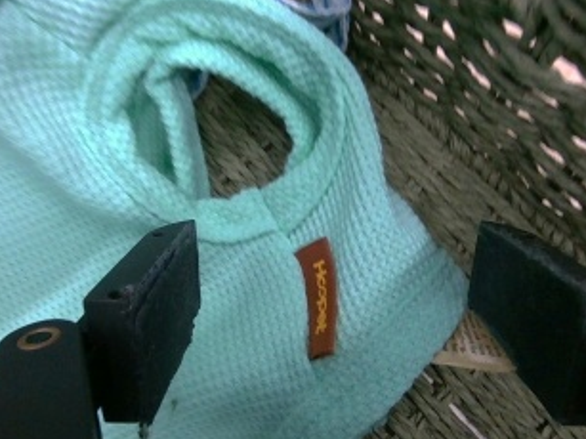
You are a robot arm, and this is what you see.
Input: Camera-to-point (77, 69) range?
Output: 11.5 cm
Input: Estimate, in the real 3D scene, the distance from point (571, 417) to point (508, 153).
Output: 7.7 cm
Input: From where this photo was taken, how far away is point (508, 153)?
Output: 12.2 cm
Input: Point (138, 63) nearer to the lens than point (571, 417)?
Output: no
Input: please estimate depth for point (514, 424)
Output: 12.4 cm
Input: How far is point (514, 424) away from point (77, 69)?
Output: 16.5 cm
Input: Tell me the distance from the viewpoint to point (441, 209).
Output: 13.9 cm
